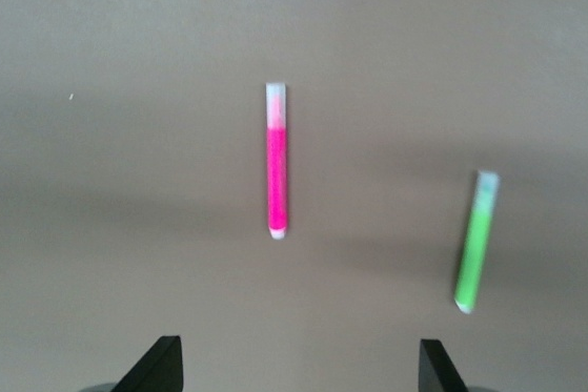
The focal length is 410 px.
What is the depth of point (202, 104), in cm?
34.3
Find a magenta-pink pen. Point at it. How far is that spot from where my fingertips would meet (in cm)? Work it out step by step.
Where the fingertips would meet: pixel (304, 349), depth ≈ 16.4 cm
Magenta-pink pen: pixel (277, 125), depth ≈ 34.1 cm
Ahead = object depth - fingertip depth = 34.1 - 16.4 = 17.7 cm
Right of the fingertips ≈ -3.5 cm
Down from the fingertips ≈ -12.3 cm
Total distance = √(ahead² + right² + down²) = √(17.7² + (-3.5)² + (-12.3)²) = 21.8 cm
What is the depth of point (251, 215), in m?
0.372
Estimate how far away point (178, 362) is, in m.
0.146
